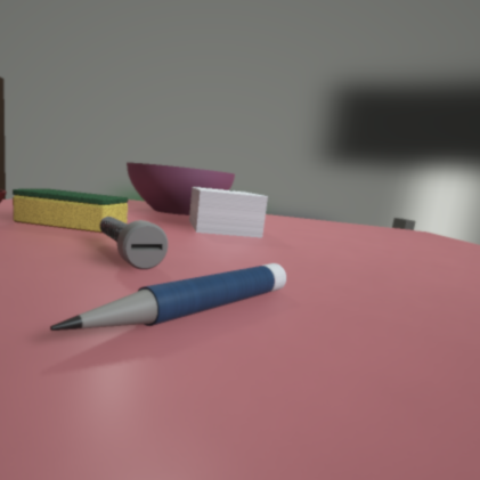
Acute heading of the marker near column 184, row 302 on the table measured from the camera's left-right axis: 52°
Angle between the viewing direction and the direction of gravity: 81°
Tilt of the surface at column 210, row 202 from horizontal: 90°
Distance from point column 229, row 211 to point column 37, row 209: 8.1 inches
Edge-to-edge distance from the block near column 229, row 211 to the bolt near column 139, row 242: 5.1 inches
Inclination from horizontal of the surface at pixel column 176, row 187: 61°
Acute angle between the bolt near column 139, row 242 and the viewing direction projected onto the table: 37°
